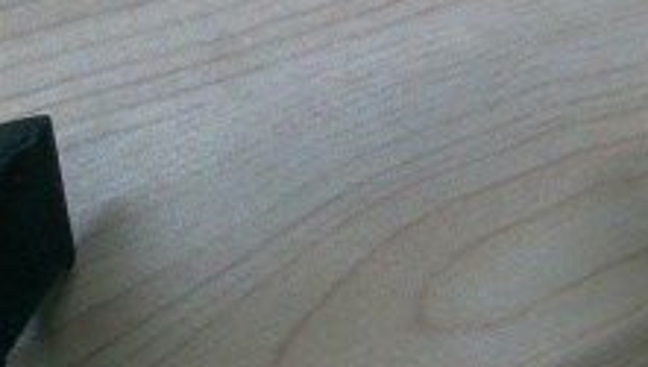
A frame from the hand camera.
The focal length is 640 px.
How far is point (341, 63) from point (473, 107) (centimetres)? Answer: Around 2.4 centimetres
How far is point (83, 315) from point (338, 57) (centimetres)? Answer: Around 5.8 centimetres
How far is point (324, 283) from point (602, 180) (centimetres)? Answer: Around 4.8 centimetres
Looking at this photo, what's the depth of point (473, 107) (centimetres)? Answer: Around 10.6 centimetres
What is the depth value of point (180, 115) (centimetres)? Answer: Around 10.6 centimetres
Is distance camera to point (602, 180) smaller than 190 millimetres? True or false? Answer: True
